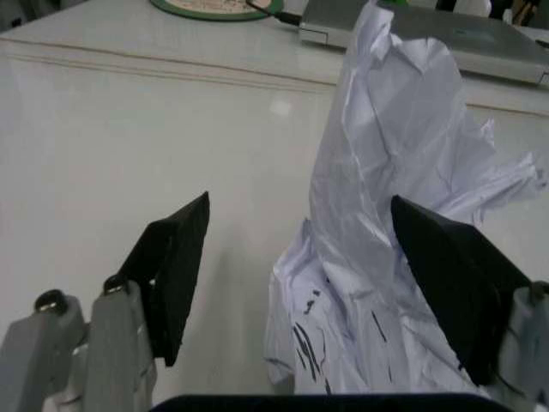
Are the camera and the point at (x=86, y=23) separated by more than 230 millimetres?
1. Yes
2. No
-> 1
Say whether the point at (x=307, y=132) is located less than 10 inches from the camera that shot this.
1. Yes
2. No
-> 1
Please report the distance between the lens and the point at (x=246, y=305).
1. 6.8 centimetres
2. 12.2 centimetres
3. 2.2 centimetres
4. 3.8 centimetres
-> 2
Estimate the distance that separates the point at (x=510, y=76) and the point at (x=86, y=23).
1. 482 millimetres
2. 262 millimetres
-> 1
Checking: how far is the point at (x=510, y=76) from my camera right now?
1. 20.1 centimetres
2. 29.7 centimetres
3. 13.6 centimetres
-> 2
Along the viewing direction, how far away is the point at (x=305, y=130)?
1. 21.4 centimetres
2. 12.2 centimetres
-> 1
